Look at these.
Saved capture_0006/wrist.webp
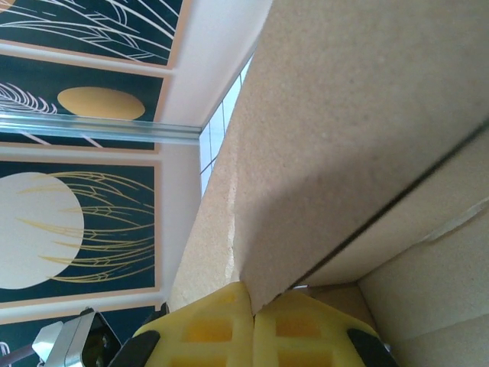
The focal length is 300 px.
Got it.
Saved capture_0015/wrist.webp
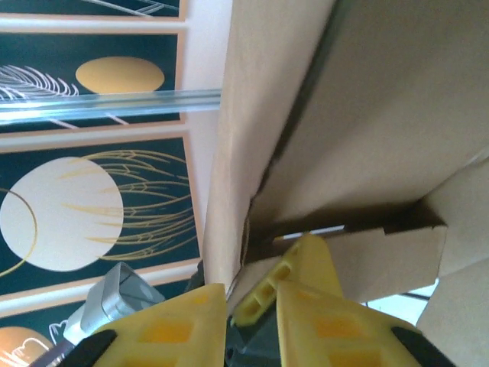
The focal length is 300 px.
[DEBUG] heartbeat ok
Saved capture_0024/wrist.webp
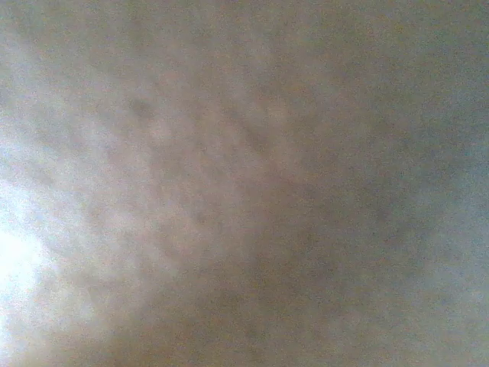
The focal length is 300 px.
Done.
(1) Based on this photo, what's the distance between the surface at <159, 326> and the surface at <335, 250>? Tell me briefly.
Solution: Straight line: 2.2 centimeters.
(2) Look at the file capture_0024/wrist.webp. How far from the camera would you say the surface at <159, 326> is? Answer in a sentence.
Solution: I'd say 3.5 centimeters.
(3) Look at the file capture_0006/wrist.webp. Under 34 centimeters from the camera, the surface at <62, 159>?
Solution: No.
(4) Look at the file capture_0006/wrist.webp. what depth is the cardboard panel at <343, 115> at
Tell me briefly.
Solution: About 6.2 centimeters from the camera.
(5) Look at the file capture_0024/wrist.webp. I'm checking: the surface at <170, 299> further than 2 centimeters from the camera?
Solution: Yes.
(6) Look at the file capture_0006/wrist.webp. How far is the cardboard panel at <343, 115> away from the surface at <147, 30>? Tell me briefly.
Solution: Close to 48.7 centimeters.
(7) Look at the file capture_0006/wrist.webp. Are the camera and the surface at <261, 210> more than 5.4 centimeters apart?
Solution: Yes.
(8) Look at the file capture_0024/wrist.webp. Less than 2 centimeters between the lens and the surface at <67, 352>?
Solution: No.
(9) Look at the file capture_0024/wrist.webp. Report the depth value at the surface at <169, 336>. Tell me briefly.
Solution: Roughly 3.5 centimeters from the viewpoint.
